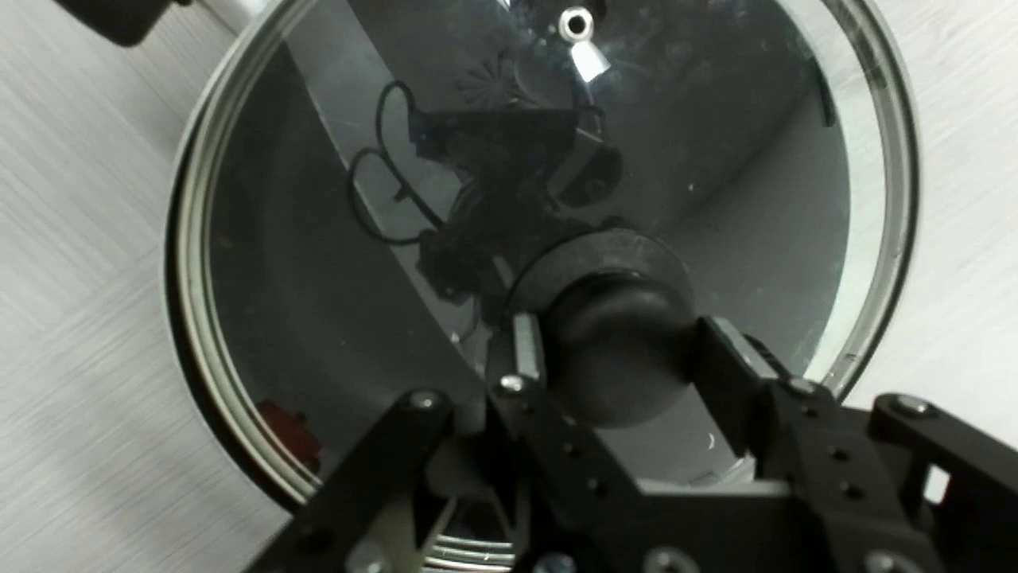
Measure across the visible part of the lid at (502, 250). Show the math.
Actual span ~ 26.4 cm
Edge pixels: (175, 250), (908, 250)
Apparent span = 908 - 175 = 733 px
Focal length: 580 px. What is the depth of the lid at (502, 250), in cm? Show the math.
Depth = focal length * actual span / apparent span = 580 * 26.4 / 733 = 20.9 cm
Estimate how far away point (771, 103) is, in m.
0.210
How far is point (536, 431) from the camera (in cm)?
10.4
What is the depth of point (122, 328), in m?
0.274
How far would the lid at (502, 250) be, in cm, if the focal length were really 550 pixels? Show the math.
Depth = focal length * actual span / apparent span = 550 * 26.4 / 733 = 19.8 cm
